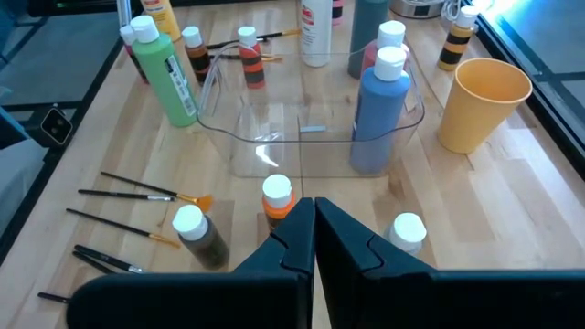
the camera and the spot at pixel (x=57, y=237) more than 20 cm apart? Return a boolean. true
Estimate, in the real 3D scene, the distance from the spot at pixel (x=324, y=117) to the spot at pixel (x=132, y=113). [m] They're about 0.320 m apart.
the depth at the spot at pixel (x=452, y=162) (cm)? Roughly 40.2 cm.
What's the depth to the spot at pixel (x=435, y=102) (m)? The depth is 0.473 m.
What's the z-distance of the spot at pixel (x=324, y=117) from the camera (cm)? That's 46.7 cm.
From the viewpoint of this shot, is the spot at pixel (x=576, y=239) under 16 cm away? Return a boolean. false
